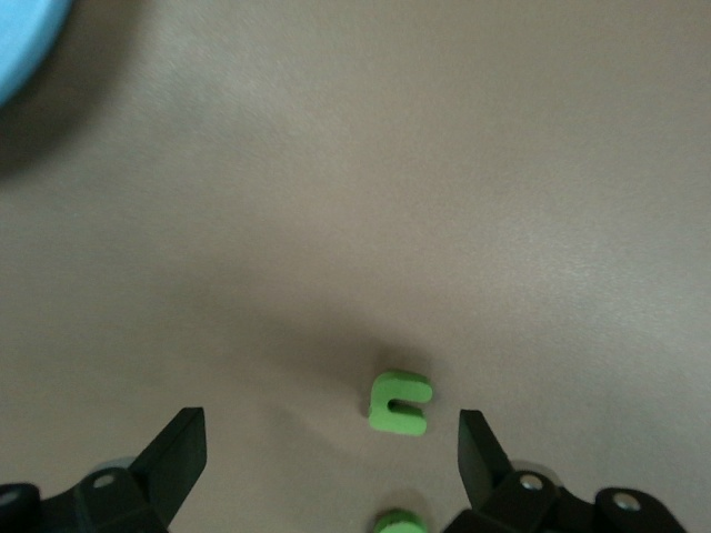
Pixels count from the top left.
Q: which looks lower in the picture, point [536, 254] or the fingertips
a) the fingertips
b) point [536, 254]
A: a)
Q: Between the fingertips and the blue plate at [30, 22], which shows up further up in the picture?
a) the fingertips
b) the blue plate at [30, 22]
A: b)
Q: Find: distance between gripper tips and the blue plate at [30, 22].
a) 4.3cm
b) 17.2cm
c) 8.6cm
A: b)
